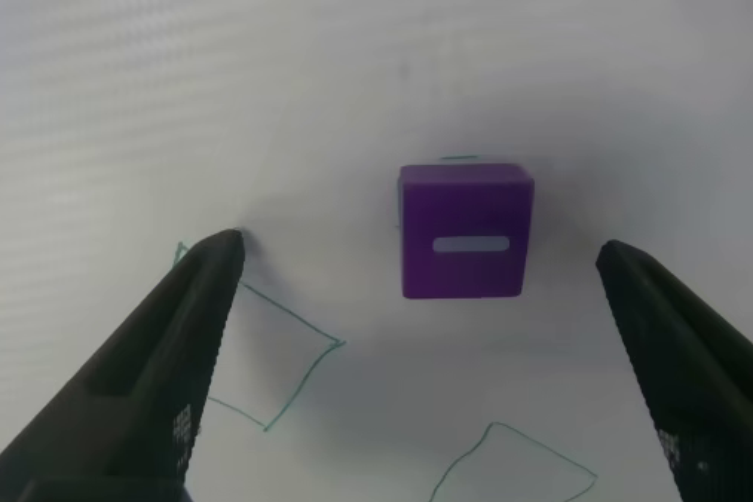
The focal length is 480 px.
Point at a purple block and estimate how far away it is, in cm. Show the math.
Position in the image: (464, 201)
Opposite edges: (467, 165), (467, 297)
Size in pixels = 297 − 165 = 132 px
Actual size ≈ 3.2 cm
Distance = focal length × actual size ÷ size in pixels = 480 × 3.2 ÷ 132 = 11.6 cm
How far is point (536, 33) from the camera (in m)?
0.106
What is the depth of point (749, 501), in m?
0.072
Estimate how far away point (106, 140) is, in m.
0.116
